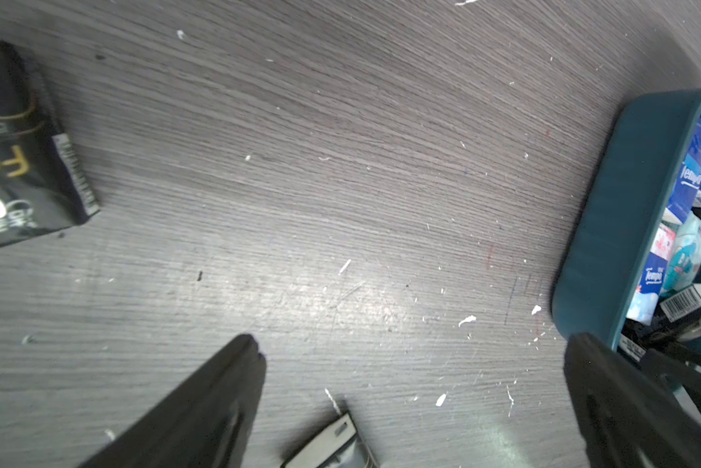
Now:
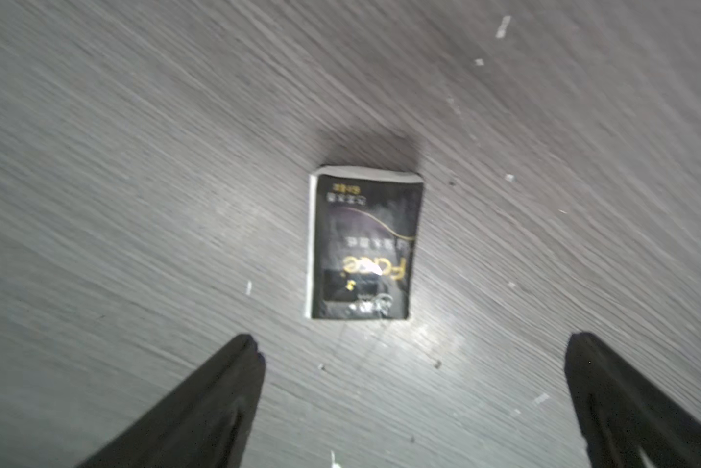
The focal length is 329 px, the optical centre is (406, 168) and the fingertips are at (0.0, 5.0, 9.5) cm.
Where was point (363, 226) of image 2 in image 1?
out of view
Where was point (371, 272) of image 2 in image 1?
out of view
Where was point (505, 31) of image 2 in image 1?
out of view
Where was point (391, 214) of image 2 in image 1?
out of view
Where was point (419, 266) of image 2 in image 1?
[105, 170]
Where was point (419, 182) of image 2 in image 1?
out of view
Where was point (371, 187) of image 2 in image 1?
out of view
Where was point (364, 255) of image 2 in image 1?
out of view
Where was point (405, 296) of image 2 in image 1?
[59, 197]
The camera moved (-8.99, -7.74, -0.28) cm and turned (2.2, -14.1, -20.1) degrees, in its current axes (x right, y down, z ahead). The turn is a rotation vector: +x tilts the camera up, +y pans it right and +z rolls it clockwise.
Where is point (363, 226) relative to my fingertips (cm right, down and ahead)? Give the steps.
In image 1: out of view, so can't triangulate
Depth ≈ 13.6 cm
Right of the camera = (x − centre x) × depth / focal length = (363 − 406) × 13.6 / 329 = -1.8 cm
Down from the camera = (y − centre y) × depth / focal length = (226 − 168) × 13.6 / 329 = 2.4 cm
From the fingertips = (right, down, depth) − fingertips = (-1.8, 2.4, 13.6) − (0.0, 5.0, 9.5) = (-1.8, -2.6, 4.1) cm
Would closing now pinch that exact spot? no
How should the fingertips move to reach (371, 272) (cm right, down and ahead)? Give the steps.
In image 1: out of view, so can't triangulate
Depth ≈ 14.1 cm
Right of the camera ≈ -1.5 cm
Down from the camera ≈ 4.2 cm
From the fingertips = (right, down, depth) − fingertips = (-1.5, 4.2, 14.1) − (0.0, 5.0, 9.5) = (-1.5, -0.8, 4.6) cm
Would closing now pinch that exact spot? no
